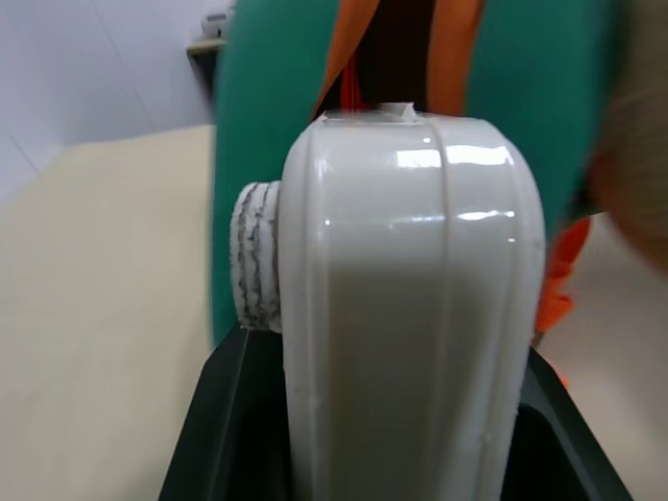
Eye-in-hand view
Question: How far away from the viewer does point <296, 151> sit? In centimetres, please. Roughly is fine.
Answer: Approx. 6 centimetres

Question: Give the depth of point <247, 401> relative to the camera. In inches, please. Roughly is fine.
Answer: Approx. 2 inches

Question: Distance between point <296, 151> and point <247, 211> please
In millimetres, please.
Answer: Approx. 12 millimetres

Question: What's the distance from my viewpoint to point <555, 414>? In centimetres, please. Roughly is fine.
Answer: Approx. 6 centimetres

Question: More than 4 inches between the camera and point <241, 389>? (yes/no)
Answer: No

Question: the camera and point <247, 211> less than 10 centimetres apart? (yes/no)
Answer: Yes

